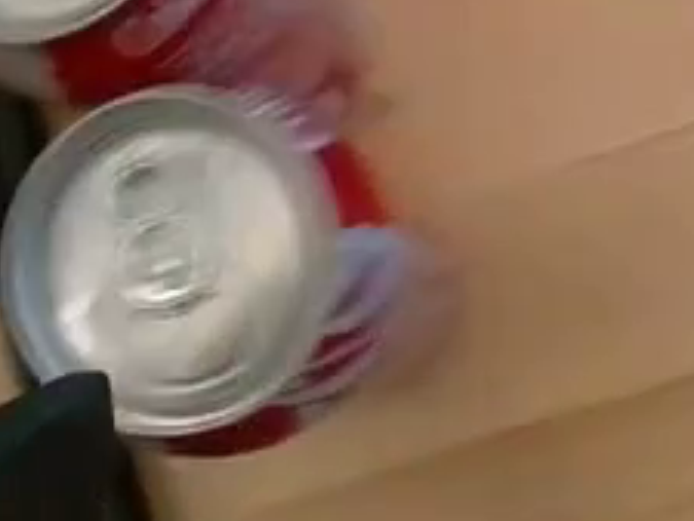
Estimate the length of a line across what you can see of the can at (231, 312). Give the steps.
Real span ≈ 5.9 cm
Opposite edges: (99, 108), (304, 423)
Span in the image = √((304 − 99)² + (423 − 108)²) = 376 px
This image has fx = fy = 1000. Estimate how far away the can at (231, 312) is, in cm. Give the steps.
Distance from the camera = focal length × real span / span in the image = 1000 × 5.9 / 376 = 15.7 cm
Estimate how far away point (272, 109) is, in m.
0.154
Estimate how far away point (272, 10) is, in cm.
18.9
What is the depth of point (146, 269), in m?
0.151
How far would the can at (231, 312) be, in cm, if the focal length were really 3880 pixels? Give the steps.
Distance from the camera = focal length × real span / span in the image = 3880 × 5.9 / 376 = 60.9 cm
